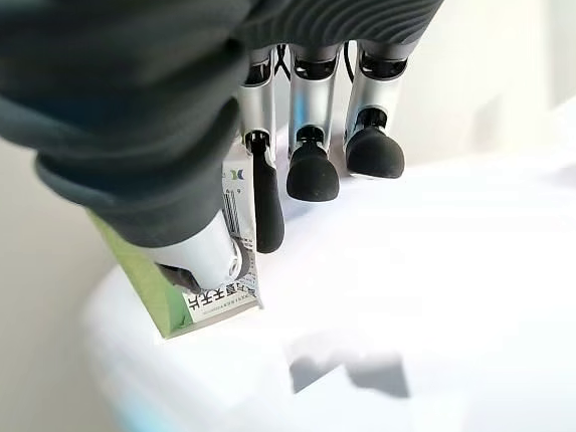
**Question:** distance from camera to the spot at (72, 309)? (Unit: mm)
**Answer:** Roughly 647 millimetres

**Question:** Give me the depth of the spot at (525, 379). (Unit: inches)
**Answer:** Roughly 5.5 inches

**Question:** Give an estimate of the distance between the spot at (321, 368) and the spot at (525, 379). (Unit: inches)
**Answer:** Roughly 4.3 inches

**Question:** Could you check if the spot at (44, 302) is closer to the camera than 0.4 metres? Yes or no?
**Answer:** No

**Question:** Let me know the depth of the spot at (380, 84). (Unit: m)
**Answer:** Roughly 0.099 metres

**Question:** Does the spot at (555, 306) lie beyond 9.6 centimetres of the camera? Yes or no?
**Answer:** Yes

